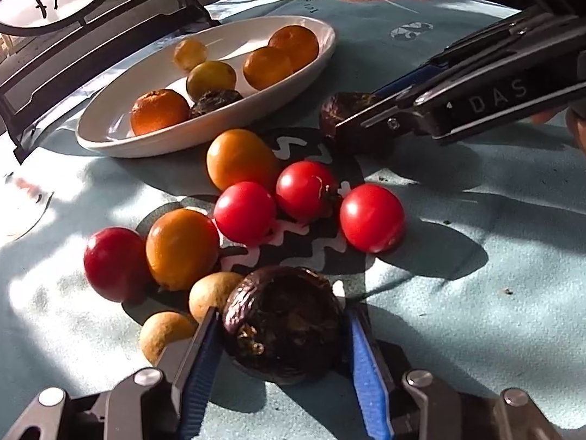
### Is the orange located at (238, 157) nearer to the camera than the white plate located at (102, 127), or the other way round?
orange

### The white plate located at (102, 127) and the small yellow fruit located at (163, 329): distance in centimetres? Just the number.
24.1

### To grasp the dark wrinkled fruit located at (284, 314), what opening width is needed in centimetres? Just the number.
4.0

